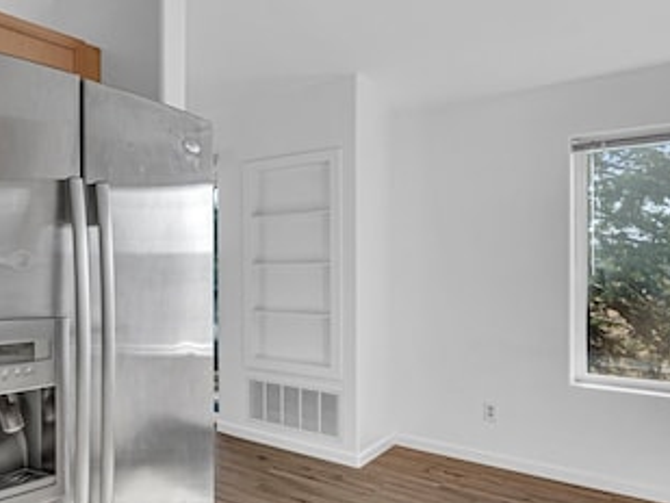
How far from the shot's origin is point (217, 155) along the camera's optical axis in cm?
466

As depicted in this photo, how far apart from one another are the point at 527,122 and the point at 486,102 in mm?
323

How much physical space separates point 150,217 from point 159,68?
0.66m

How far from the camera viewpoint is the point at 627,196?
4.11 m

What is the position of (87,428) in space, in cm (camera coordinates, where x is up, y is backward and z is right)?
(-43, -124, -60)

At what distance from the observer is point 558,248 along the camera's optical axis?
417 cm

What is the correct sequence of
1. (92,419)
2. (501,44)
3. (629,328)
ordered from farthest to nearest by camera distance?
(629,328)
(501,44)
(92,419)

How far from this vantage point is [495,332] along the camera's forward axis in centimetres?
435

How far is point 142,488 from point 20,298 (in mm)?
676

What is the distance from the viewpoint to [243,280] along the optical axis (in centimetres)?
450

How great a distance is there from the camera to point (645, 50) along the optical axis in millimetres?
3676

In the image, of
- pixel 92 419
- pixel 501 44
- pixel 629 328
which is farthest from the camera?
pixel 629 328

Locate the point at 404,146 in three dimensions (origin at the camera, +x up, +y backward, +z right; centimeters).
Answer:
(82, -467, 48)

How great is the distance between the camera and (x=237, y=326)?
4.54 meters

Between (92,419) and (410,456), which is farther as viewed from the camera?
(410,456)

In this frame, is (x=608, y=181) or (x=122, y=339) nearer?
(x=122, y=339)

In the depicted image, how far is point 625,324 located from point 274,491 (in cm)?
249

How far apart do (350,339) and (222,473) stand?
1281mm

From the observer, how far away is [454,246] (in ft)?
14.7

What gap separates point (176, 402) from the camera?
1.58 metres

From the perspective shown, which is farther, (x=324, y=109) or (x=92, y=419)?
(x=324, y=109)

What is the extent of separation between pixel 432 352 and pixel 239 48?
2.68 meters

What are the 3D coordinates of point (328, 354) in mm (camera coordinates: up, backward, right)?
(-754, -4109, -91)
